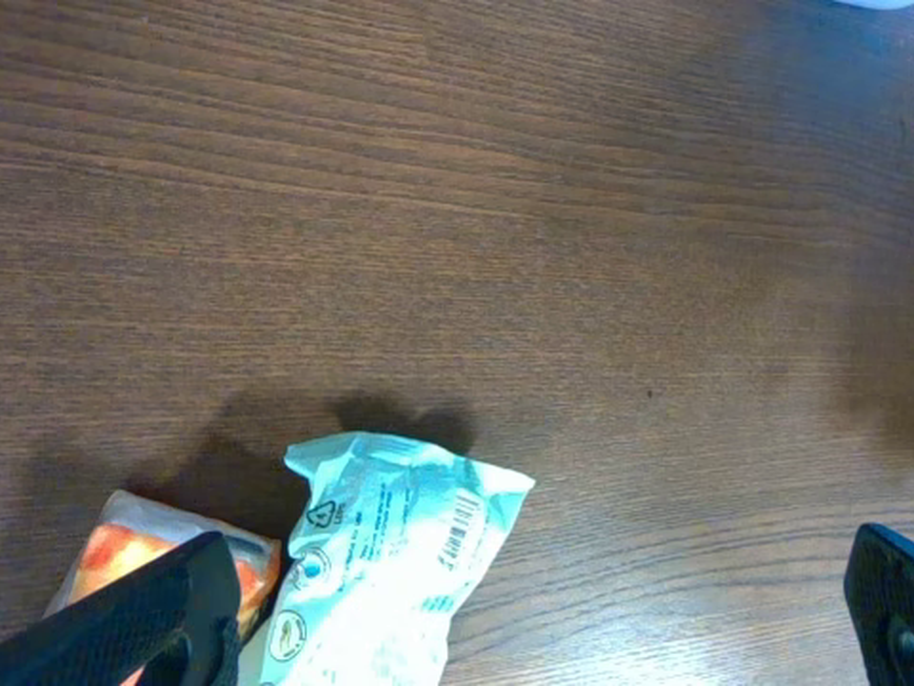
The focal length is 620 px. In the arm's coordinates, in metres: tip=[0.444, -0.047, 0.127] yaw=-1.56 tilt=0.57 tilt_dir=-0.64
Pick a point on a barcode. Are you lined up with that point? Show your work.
Barcode: at (465, 505)
Going straight down, the gripper lands at: (415, 441)
Offset right in the picture ≈ 0.014 m
Offset up in the picture ≈ -0.019 m
Picture right, in the arm's axes = (cos(yaw), sin(yaw)) = (cos(-1.56), sin(-1.56)) = (0.011, -1.000)
Picture up, in the arm's axes = (-sin(yaw), cos(yaw)) = (1.000, 0.011)
Move = offset right * picture right + offset up * picture up = 0.014 * (0.011, -1.000) + (-0.019) * (1.000, 0.011) = (-0.019, -0.014) m
New position = tip + move = (0.444, -0.047) + (-0.019, -0.014) = (0.425, -0.061) m
Length of the move = sqrt((-0.019)^2 + (-0.014)^2) = 0.024 m
Lined up (within 0.02 m)? 0.024 >= 0.02, so no
